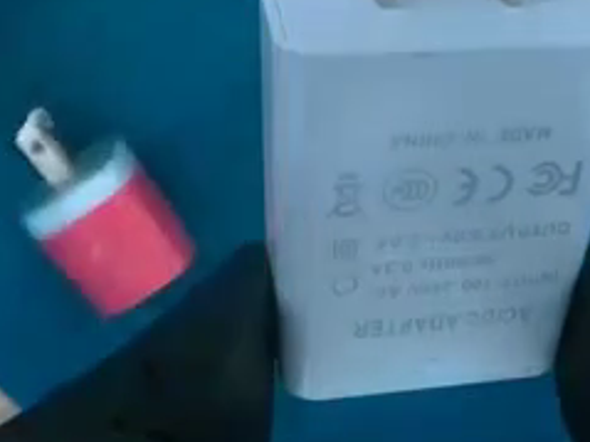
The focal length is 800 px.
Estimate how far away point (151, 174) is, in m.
0.224
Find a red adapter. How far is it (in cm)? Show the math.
Position in the image: (104, 225)
Endpoints: (28, 121), (153, 292)
Span in pixels = √((153 − 28)² + (292 − 121)²) = 212 px
Actual span ≈ 5.5 cm
Depth = focal length × actual span / span in pixels = 800 × 5.5 / 212 = 20.8 cm
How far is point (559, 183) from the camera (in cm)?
8.1
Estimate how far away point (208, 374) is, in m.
0.069
